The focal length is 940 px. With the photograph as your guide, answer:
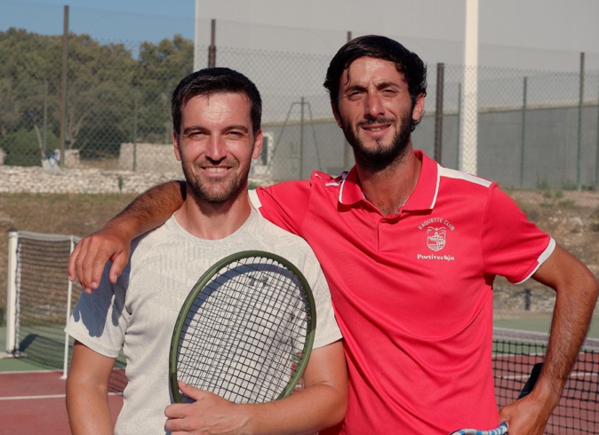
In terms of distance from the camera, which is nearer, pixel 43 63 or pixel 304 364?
pixel 304 364

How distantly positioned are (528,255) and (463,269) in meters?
0.26

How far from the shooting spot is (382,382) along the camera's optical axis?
2.80 m

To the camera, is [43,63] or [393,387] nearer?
[393,387]

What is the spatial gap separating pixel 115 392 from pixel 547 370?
5.28m

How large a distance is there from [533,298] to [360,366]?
10667mm

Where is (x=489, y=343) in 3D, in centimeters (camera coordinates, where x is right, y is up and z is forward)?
(60, -40, 296)

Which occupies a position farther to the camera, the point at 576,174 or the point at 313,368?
the point at 576,174

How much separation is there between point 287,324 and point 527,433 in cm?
81

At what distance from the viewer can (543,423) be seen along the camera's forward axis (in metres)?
2.86

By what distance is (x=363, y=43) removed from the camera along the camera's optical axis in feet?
9.75

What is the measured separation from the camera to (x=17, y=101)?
1205 cm

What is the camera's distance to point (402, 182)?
2998 millimetres

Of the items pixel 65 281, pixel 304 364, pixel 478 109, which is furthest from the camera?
pixel 478 109

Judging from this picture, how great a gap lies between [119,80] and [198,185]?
10.6m

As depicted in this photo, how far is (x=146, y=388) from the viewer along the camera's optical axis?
2508 millimetres

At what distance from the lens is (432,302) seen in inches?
112

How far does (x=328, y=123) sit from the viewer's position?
1409cm

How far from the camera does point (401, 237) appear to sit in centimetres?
292

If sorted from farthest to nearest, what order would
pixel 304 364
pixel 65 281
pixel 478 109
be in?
pixel 478 109
pixel 65 281
pixel 304 364

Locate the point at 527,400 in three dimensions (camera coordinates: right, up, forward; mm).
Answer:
(696, -560, 2859)

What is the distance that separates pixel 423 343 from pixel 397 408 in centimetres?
21

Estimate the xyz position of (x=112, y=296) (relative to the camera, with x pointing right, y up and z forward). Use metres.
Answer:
(-0.52, -0.22, 2.60)
